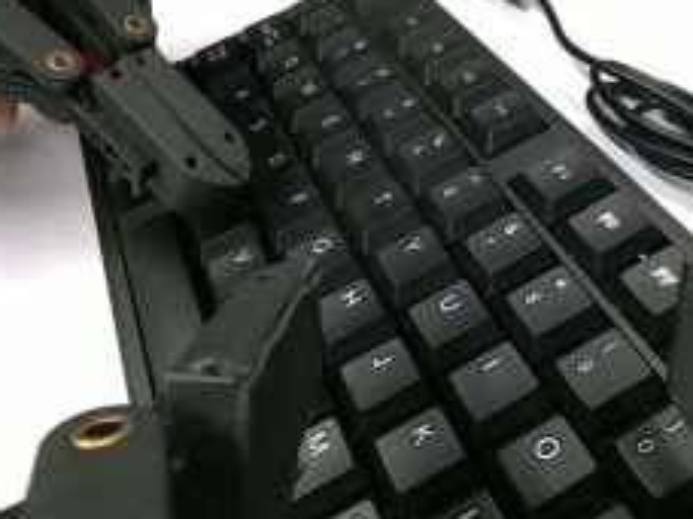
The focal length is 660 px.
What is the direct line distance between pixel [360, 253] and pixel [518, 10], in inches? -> ~5.1 in
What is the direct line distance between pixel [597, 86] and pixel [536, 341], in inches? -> ~3.6 in
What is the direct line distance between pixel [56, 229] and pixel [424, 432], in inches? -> ~6.2 in
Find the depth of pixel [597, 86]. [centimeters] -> ~18.4 cm
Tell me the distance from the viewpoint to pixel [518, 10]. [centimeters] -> ~23.7 cm
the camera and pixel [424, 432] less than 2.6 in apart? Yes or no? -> no
